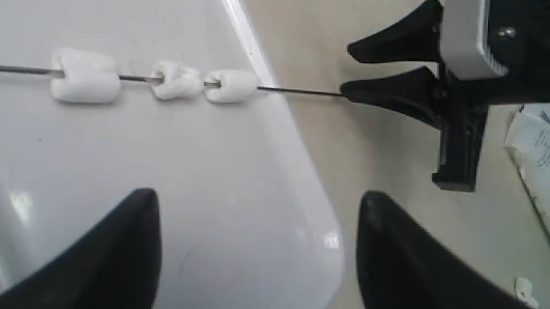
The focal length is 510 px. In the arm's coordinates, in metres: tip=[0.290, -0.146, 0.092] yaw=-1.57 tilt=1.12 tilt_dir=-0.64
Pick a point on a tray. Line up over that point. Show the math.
Tray: at (268, 176)
Going straight down, the gripper lands at: (29, 262)
Gap right in the picture ≈ 0.130 m
Gap up in the picture ≈ 0.058 m
Picture right, in the arm's axes = (cos(yaw), sin(yaw)) = (cos(-1.57), sin(-1.57)) = (0.001, -1.000)
Picture up, in the arm's axes = (-sin(yaw), cos(yaw)) = (1.000, 0.001)
Move = gap right × picture right + gap up × picture up = 0.130 × (0.001, -1.000) + 0.058 × (1.000, 0.001) = (0.058, -0.130) m
Target = tip + move = (0.290, -0.146) + (0.058, -0.130) = (0.348, -0.276) m
Length of the move = √(0.058² + (-0.130)²) = 0.142 m
Lined up to begin with (within 0.02 m)? 0.142 ≥ 0.02, so no
